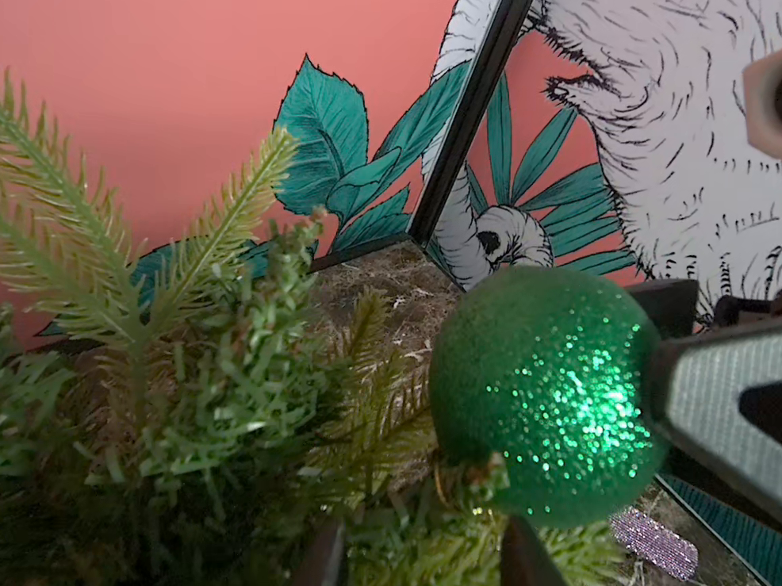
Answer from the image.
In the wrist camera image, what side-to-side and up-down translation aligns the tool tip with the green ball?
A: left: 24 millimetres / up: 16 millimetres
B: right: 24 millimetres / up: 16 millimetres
B
